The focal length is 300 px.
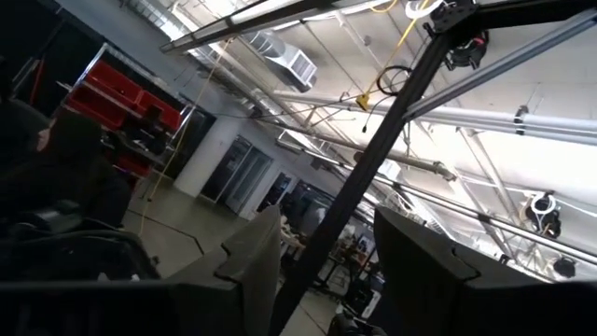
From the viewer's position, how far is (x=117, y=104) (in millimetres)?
3594

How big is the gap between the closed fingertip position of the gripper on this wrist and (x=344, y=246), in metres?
6.041

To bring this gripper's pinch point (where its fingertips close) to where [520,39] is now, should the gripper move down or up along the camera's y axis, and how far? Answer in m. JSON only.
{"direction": "up", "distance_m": 0.956}

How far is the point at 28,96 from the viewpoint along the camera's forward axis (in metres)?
3.390

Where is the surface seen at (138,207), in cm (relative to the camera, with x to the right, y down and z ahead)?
(-250.6, 57.3, 463.6)

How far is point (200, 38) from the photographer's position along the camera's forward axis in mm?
3409

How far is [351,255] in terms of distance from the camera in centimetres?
587.5

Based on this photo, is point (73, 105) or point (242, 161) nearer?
point (73, 105)

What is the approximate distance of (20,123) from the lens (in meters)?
1.586

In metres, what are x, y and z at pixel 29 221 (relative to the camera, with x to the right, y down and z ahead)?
(-0.279, 0.053, 0.307)

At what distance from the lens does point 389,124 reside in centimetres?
56.6

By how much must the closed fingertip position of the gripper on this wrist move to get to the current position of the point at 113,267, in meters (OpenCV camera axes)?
(-0.218, 0.089, 0.223)

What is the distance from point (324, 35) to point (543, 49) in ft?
10.863

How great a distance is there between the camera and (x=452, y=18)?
56.1 cm

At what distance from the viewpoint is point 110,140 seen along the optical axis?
336.6 centimetres

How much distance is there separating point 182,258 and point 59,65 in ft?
9.158

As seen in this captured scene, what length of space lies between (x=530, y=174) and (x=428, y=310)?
444.3 cm

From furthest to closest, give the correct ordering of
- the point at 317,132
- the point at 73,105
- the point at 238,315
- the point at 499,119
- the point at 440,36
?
the point at 317,132 > the point at 73,105 > the point at 499,119 > the point at 440,36 > the point at 238,315

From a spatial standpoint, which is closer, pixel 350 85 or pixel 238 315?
pixel 238 315

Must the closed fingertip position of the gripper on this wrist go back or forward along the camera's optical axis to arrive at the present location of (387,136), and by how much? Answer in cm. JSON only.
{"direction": "forward", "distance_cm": 45.3}

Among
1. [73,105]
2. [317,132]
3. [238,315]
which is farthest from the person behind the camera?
[317,132]

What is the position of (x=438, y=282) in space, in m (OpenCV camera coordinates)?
(0.030, 0.024, 0.065)

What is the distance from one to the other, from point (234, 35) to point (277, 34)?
145.1cm

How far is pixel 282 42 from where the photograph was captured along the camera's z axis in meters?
3.785

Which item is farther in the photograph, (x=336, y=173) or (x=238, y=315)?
(x=336, y=173)

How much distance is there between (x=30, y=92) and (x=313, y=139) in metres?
4.083

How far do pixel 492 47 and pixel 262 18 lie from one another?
1780 millimetres
